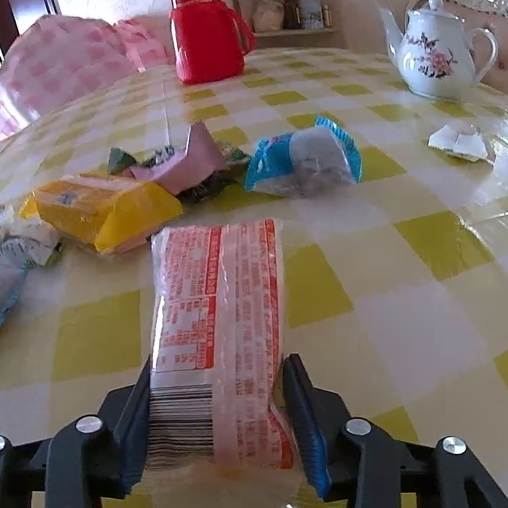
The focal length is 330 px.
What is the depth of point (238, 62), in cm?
53.4
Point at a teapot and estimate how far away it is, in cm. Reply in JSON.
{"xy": [431, 58], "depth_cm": 30.8}
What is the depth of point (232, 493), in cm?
11.1
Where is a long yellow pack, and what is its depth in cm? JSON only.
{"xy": [110, 214], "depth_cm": 18.7}
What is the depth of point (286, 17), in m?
0.930
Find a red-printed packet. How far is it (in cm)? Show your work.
Location: (217, 277)
Endpoints: (152, 343), (280, 344)
Size in pixels = √((280 - 152)² + (344 - 343)²) = 128 px
Actual size ≈ 4.4 cm
Depth = focal length × actual size / size in pixels = 330 × 4.4 / 128 = 11.3 cm
